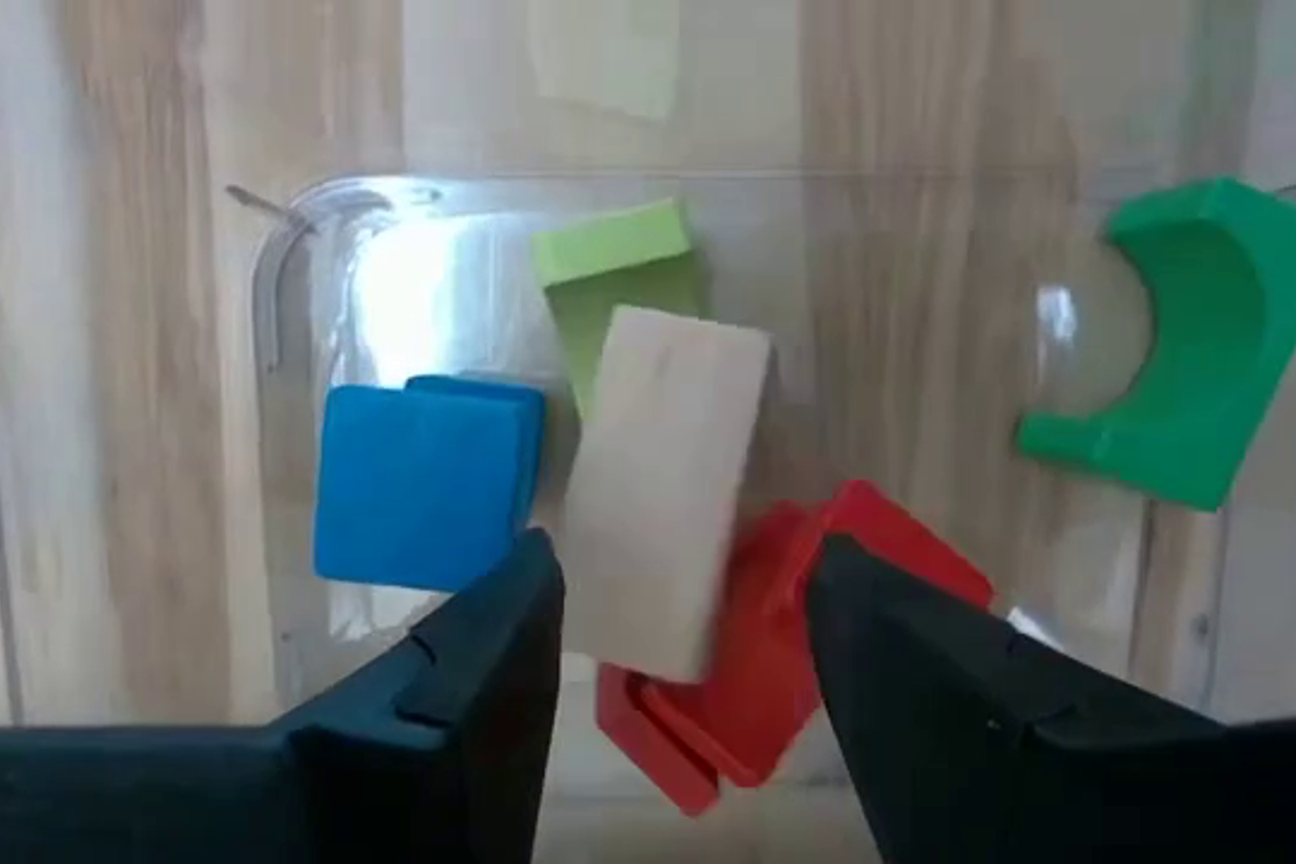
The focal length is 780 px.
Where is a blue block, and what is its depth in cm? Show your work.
Position in the image: (445, 541)
Opposite edges: (320, 479), (513, 499)
Apparent size = sqrt((513 - 320)^2 + (499 - 479)^2) = 194 px
Physical size: about 3.6 cm
Depth = focal length * physical size / apparent size = 780 * 3.6 / 194 = 14.5 cm
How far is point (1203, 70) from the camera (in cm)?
17.3
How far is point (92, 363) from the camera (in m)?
0.172
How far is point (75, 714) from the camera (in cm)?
18.0
